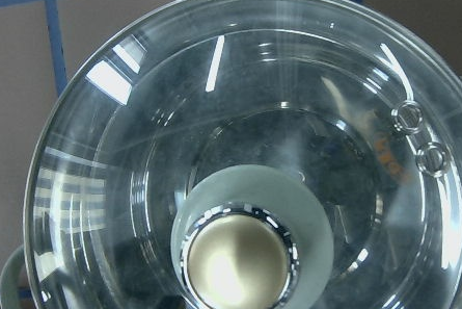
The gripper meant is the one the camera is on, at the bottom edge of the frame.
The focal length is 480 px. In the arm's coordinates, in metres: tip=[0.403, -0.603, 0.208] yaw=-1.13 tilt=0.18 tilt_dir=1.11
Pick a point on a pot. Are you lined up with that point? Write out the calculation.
Pot: pixel (324, 235)
Where the gripper would land: (334, 269)
Offset right in the image ≈ -0.004 m
Offset up in the image ≈ 0.015 m
Image right, in the arm's axes = (cos(yaw), sin(yaw)) = (cos(-1.13), sin(-1.13)) = (0.427, -0.904)
Image up, in the arm's axes = (-sin(yaw), cos(yaw)) = (0.904, 0.427)
Move = offset right * image right + offset up * image up = -0.004 * (0.427, -0.904) + 0.015 * (0.904, 0.427) = (0.012, 0.010) m
Goal = tip + move = (0.403, -0.603) + (0.012, 0.010) = (0.415, -0.593) m
Distance to move = sqrt(0.012^2 + 0.010^2) = 0.016 m
Lined up (within 0.02 m)? 0.016 < 0.02, so yes
